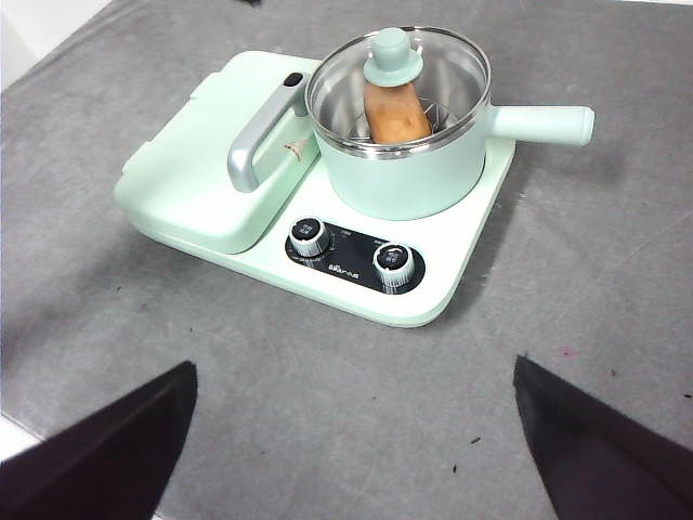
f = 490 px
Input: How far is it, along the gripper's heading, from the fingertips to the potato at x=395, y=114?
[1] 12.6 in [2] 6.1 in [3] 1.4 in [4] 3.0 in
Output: [1]
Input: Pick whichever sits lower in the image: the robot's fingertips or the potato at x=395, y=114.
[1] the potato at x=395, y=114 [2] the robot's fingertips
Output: [2]
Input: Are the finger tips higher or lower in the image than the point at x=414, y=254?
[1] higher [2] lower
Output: [2]
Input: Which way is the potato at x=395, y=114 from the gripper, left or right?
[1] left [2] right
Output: [2]
